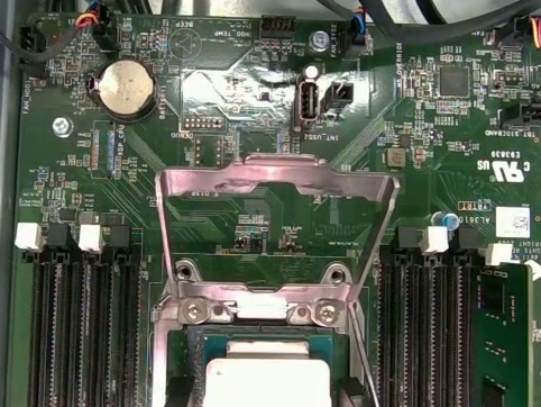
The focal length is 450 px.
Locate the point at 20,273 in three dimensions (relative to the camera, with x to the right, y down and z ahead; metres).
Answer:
(-0.089, 0.025, 0.152)

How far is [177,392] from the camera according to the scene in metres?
0.137

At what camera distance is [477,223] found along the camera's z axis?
0.171m

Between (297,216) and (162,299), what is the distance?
0.057 m

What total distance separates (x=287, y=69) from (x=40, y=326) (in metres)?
0.130

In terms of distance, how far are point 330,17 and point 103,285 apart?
13.6cm

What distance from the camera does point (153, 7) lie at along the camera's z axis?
182mm

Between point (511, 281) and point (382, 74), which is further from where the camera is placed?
point (382, 74)

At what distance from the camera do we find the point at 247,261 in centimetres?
16.2

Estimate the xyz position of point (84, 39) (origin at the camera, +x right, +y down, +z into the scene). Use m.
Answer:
(-0.069, -0.061, 0.162)

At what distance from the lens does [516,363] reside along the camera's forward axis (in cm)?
14.0

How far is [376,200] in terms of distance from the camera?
0.168 meters

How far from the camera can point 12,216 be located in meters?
0.155

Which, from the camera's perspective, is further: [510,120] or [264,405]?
[510,120]

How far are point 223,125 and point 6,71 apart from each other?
0.080 m

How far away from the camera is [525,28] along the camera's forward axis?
0.163 metres

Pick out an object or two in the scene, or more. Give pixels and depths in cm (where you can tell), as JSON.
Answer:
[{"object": "round coin battery", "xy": [127, 87], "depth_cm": 15.7}, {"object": "hinged load plate", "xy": [276, 174]}]
